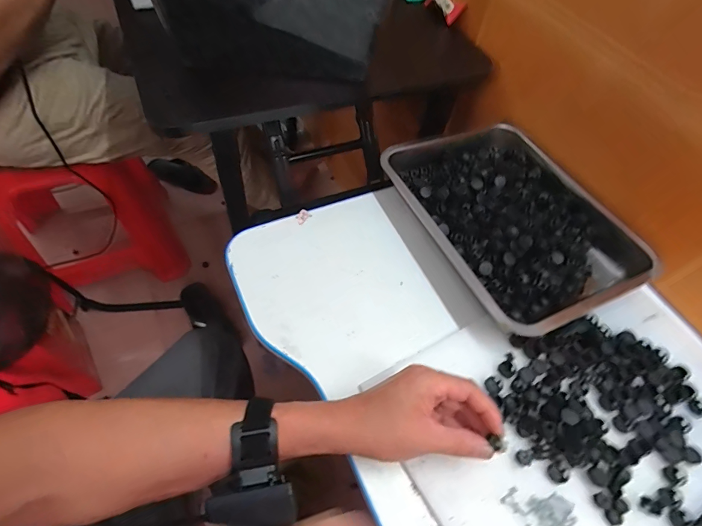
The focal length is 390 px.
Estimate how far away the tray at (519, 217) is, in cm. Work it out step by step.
Opposite edges: (382, 154), (658, 270)
Actual size ≈ 39.1 cm
Apparent size = √((658 - 382)² + (270 - 154)²) = 299 px
Distance from the camera = focal length × actual size / apparent size = 390 × 39.1 / 299 = 51.0 cm
